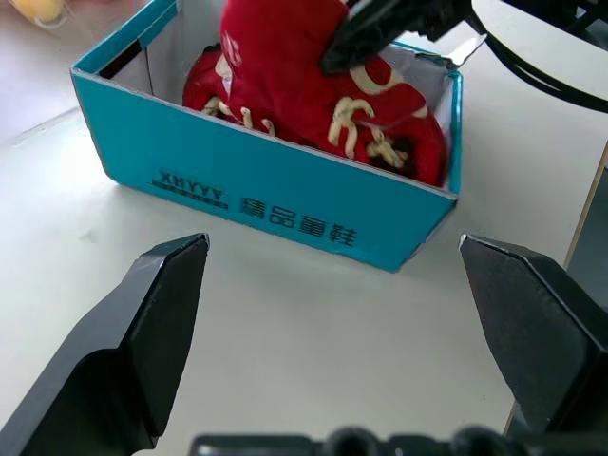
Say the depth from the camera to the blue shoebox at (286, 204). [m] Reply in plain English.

Maybe 0.216 m.

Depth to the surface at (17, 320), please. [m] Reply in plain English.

Depth: 0.196 m.

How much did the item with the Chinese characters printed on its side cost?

Can't tell from the photo.

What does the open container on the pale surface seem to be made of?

It seems to be made of cardboard.

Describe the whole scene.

An open turquoise box with dark printed lettering sits on a pale surface, with a red fabric item with cream-coloured decorations inside it. A black mechanical part with a cable reaches over the box from the top right. Two dark gripper fingers frame the view at the lower left and right.

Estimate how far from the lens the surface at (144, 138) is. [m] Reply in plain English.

0.203 m or so.

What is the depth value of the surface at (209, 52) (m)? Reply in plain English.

Roughly 0.268 m from the viewpoint.

